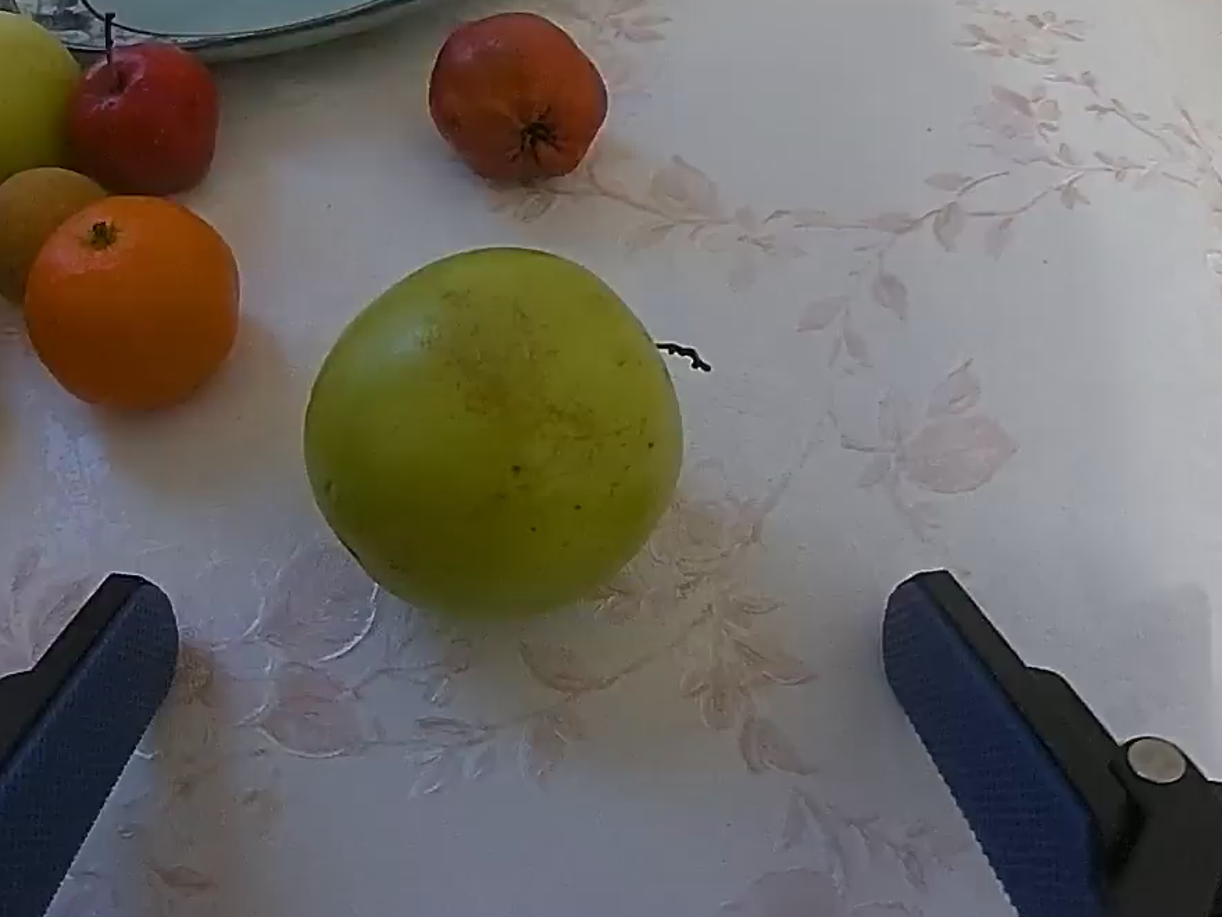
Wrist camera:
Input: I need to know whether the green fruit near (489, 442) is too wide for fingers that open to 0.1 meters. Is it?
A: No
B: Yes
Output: A
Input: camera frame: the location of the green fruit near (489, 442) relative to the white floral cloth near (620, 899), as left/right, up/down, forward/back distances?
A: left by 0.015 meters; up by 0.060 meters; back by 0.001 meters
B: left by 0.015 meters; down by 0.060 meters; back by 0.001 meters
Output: A
